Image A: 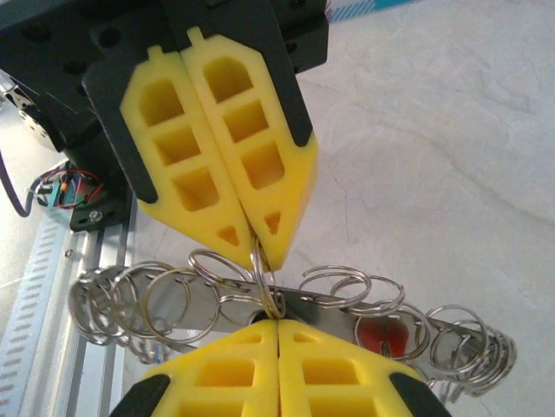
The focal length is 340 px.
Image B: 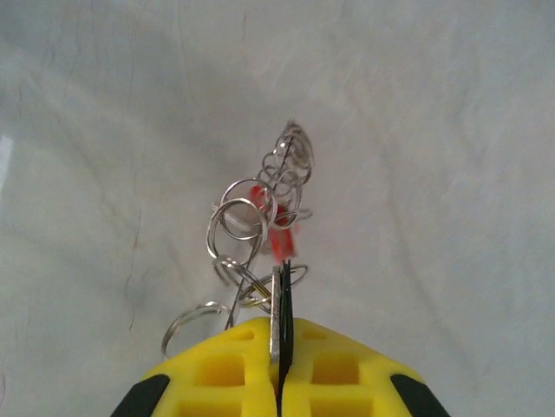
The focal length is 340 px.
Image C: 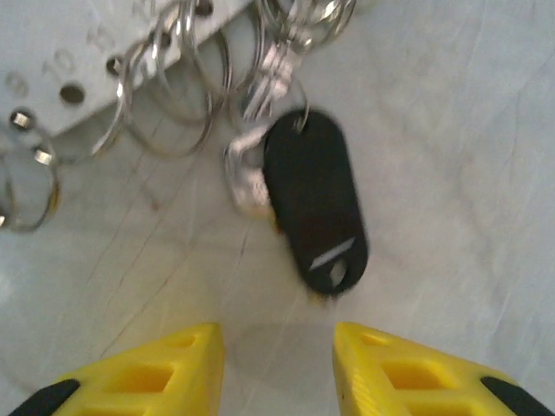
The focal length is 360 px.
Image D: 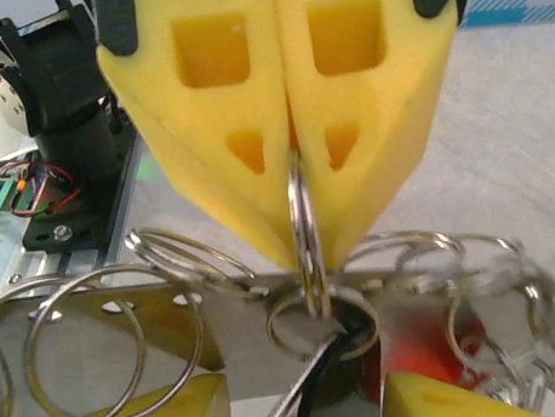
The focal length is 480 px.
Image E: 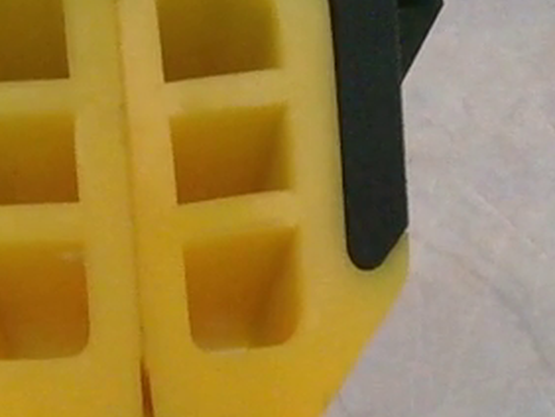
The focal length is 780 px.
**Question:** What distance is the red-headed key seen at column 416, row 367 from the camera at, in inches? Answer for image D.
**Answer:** 3.7 inches

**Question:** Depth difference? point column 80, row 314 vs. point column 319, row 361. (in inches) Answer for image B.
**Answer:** 5.1 inches

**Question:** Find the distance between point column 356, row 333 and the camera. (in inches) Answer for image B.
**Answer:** 10.2 inches

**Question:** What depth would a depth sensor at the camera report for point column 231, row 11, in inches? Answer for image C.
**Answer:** 2.9 inches

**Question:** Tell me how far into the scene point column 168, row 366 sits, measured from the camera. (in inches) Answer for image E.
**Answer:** 2.7 inches

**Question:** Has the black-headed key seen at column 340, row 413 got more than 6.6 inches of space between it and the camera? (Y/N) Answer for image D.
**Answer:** N

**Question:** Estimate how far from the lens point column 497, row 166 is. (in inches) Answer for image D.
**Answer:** 16.7 inches

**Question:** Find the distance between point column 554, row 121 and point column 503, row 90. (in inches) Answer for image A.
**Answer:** 2.8 inches

